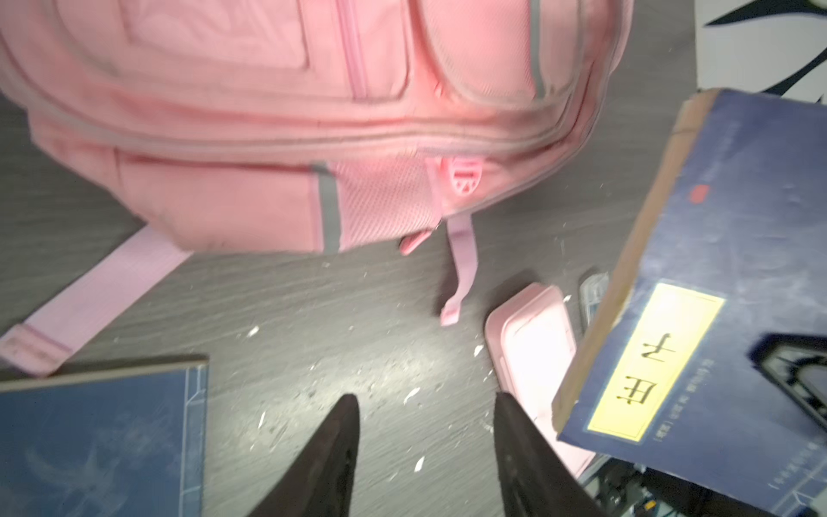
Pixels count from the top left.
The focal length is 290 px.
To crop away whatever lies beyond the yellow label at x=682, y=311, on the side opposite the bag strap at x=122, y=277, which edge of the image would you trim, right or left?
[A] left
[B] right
[B] right
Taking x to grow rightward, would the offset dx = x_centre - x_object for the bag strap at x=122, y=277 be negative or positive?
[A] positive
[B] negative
[A] positive
